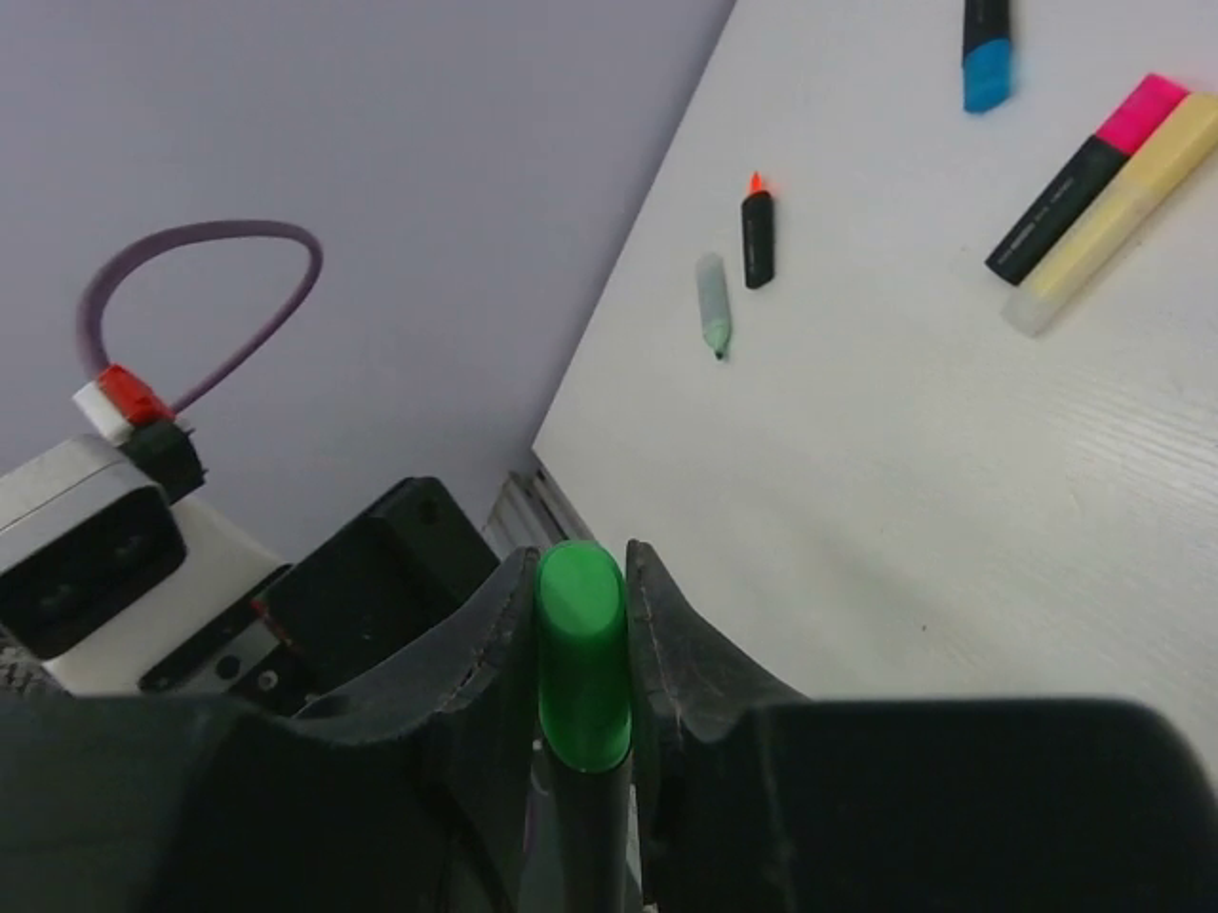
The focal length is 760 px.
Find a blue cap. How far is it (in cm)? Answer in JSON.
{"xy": [986, 65], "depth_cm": 41.4}
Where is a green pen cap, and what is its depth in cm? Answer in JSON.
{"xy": [581, 588], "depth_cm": 13.0}
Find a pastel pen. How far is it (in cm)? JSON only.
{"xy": [1186, 137], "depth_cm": 31.3}
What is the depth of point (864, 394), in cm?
44.6
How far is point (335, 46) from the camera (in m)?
0.609
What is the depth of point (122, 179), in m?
0.591
